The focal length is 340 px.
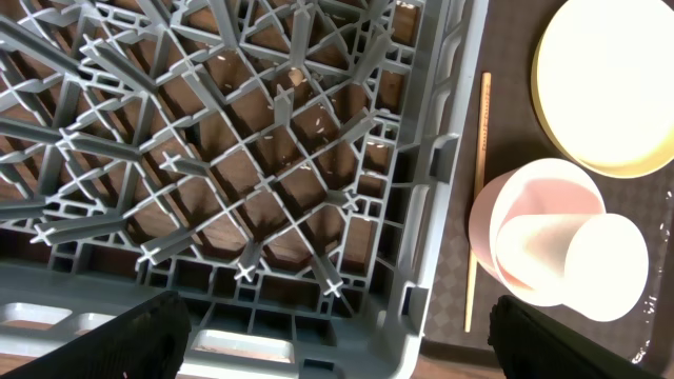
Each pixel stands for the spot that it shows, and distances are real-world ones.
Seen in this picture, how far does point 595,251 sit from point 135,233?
1.118 ft

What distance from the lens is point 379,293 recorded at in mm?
282

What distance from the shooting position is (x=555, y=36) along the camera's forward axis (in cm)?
31.1

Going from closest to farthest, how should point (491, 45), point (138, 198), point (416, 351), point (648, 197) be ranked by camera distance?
point (416, 351) → point (138, 198) → point (491, 45) → point (648, 197)

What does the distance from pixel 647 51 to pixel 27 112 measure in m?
0.552

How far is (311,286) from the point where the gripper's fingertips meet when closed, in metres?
0.200

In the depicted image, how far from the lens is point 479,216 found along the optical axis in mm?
288

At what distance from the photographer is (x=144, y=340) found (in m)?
0.078

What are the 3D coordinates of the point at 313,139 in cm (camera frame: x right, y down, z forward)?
(-2.3, -4.3, 29.4)

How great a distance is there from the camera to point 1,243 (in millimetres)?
253

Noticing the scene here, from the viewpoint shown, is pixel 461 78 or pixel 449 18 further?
pixel 449 18

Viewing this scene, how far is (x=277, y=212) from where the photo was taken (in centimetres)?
28.7

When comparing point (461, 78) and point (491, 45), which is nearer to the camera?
point (461, 78)

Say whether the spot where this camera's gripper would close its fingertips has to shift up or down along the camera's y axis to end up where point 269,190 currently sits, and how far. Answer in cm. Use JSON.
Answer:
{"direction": "up", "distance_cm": 3.4}

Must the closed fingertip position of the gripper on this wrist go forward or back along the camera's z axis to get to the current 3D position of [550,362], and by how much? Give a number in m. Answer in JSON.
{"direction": "back", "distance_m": 0.024}

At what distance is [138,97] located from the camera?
0.863 ft

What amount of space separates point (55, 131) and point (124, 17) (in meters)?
0.099

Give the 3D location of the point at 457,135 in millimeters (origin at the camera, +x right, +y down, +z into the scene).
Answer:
(73, -34, 211)

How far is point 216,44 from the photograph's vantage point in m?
0.275

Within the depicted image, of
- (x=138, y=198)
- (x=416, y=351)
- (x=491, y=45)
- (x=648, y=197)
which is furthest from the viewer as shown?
(x=648, y=197)

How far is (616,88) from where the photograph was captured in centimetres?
33.7

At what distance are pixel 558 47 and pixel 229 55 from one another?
0.980ft

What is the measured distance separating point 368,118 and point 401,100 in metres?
0.099

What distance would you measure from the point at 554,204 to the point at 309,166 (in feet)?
0.749

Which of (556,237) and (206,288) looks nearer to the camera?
(556,237)

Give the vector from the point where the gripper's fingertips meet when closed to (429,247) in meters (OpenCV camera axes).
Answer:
(0.055, 0.002, 0.113)

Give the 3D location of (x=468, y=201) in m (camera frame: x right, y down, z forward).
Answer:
(0.119, 0.011, 0.315)
